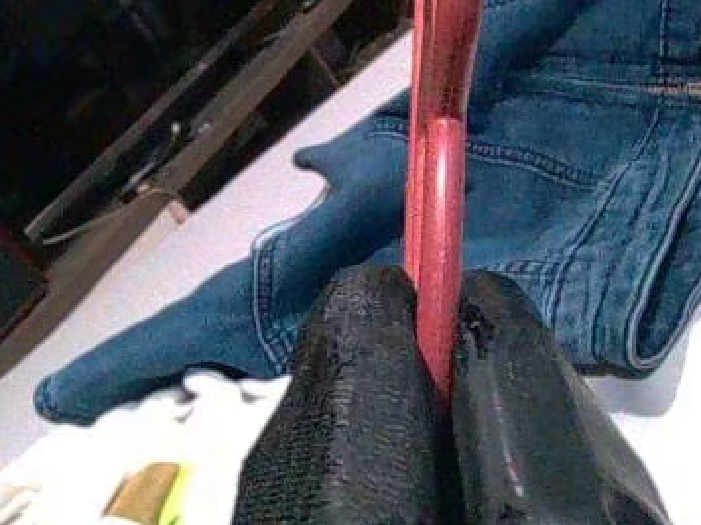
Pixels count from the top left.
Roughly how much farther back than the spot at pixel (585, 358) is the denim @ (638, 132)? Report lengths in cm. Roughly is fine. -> The denim @ (638, 132) is farther from the camera than the spot at pixel (585, 358) by 9 cm.
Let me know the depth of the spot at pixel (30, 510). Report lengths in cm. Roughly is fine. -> The spot at pixel (30, 510) lies at roughly 46 cm from the camera.
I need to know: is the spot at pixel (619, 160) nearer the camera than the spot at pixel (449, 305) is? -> No
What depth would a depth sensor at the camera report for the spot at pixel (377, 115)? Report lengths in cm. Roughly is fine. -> The distance from the camera to the spot at pixel (377, 115) is 41 cm.
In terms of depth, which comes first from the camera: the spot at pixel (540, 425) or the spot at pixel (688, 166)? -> Checking the spot at pixel (540, 425) against the spot at pixel (688, 166), the one with less depth is the spot at pixel (540, 425).
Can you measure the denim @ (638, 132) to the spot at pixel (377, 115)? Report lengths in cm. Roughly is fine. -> The vector from the denim @ (638, 132) to the spot at pixel (377, 115) has a length of 13 cm.
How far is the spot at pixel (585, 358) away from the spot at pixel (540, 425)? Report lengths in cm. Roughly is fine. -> Between the spot at pixel (585, 358) and the spot at pixel (540, 425), the distance is 22 cm.
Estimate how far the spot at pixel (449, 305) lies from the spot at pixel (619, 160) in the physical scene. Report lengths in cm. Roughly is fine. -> The actual distance between the spot at pixel (619, 160) and the spot at pixel (449, 305) is close to 31 cm.
